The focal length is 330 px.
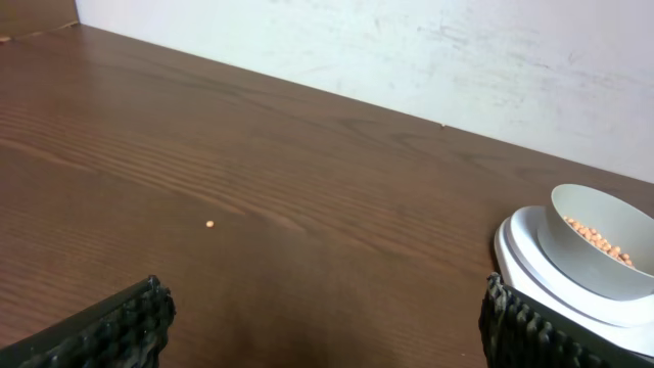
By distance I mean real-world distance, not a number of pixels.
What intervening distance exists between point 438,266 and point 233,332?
0.199 m

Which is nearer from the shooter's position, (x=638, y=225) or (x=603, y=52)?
(x=638, y=225)

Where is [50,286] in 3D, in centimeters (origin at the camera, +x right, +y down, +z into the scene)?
(-19.5, 7.1, 22.9)

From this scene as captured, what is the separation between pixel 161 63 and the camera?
542mm

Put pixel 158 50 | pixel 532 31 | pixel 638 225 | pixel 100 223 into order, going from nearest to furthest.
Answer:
pixel 100 223, pixel 638 225, pixel 532 31, pixel 158 50

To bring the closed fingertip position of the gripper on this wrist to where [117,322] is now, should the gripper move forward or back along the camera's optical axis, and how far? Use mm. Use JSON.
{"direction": "back", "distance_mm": 21}

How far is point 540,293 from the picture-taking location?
0.960ft

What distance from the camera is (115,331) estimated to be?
7.4 centimetres

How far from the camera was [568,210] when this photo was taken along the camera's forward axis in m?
0.350

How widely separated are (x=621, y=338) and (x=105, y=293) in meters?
0.410

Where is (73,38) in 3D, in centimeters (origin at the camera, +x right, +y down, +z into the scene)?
(-42.5, -24.2, 54.3)

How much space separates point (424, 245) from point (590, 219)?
0.592 feet

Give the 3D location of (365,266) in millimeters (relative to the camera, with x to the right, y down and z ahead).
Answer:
(32, 75, 306)

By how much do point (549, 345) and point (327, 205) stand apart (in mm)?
291

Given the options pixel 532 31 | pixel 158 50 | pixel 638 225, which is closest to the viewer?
pixel 638 225

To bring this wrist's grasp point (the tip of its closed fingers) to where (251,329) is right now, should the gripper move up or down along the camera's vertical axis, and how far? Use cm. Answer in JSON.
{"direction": "down", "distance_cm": 7.0}

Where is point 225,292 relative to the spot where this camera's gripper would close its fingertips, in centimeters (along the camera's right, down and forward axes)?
(-8.0, 5.0, 16.0)

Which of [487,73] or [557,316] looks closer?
[557,316]

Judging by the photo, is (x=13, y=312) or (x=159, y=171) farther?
(x=159, y=171)

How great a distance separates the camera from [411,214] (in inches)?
14.96

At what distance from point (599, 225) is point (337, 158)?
298 millimetres

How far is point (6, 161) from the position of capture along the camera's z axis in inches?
12.14

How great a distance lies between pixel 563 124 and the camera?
56.8 centimetres

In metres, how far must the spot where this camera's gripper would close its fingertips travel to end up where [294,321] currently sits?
0.171

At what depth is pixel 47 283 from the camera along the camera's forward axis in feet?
0.755

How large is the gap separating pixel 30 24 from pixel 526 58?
784 millimetres

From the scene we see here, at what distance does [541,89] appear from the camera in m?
0.542
